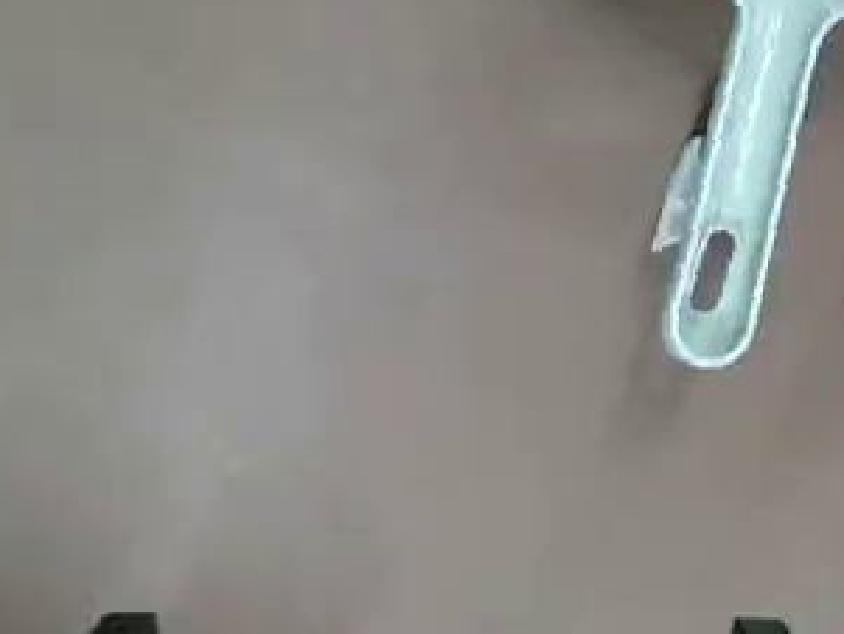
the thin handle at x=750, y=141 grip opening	30 millimeters
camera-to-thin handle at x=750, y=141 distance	369 millimeters
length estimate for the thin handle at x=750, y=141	128 millimeters
